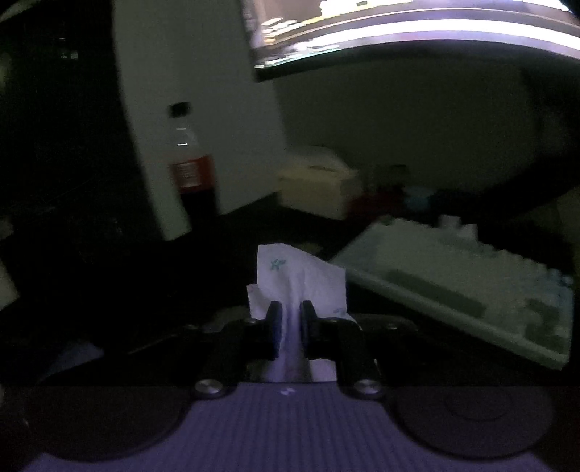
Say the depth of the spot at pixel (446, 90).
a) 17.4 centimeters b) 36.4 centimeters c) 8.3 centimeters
b
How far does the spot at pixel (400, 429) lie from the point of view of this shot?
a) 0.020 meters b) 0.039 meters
b
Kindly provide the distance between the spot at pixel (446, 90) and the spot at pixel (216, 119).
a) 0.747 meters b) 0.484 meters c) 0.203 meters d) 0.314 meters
a
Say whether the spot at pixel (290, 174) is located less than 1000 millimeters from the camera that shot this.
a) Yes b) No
a
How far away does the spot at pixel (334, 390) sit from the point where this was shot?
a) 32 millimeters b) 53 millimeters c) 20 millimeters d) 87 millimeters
b
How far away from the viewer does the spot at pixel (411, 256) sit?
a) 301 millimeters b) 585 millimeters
a
